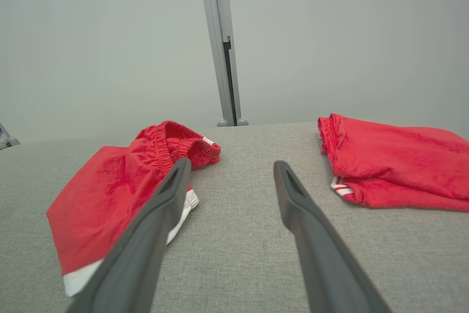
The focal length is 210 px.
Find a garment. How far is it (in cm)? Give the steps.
Pixel: (103, 197)
Endpoints: (57, 250), (187, 128)
Size in the image = √((187 - 57)² + (250 - 128)²) = 178 px
True size ≈ 20.5 cm
Depth = focal length × true size / size in the image = 210 × 20.5 / 178 = 24.2 cm
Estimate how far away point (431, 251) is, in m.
0.19
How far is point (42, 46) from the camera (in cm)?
66.0
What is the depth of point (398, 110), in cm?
64.2
